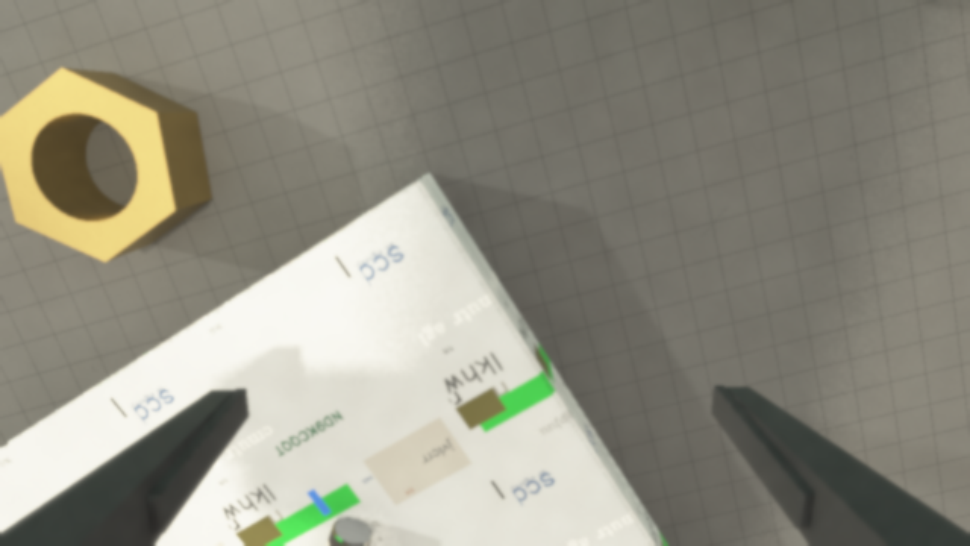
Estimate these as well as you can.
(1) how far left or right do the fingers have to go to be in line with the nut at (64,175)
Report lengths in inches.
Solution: I'd say 4.1 in left.
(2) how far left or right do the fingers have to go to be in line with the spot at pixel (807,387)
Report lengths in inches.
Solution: I'd say 3.6 in right.
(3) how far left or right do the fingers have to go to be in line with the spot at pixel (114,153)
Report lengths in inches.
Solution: I'd say 3.7 in left.
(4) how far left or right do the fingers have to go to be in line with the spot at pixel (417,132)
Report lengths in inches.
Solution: I'd say 0.6 in left.
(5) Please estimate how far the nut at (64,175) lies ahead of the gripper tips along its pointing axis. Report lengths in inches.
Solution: Approximately 1.9 in.
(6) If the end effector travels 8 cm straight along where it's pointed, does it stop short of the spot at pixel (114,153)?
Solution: no
